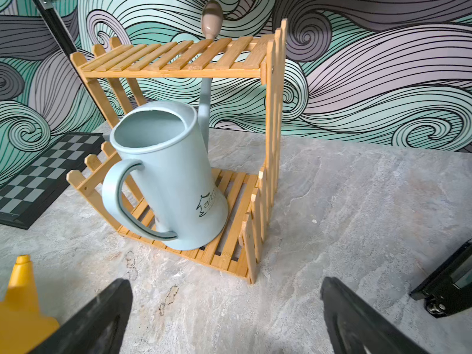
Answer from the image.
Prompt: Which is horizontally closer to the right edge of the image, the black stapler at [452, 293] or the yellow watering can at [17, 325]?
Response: the black stapler

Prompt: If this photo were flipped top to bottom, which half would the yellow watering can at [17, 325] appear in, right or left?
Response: left

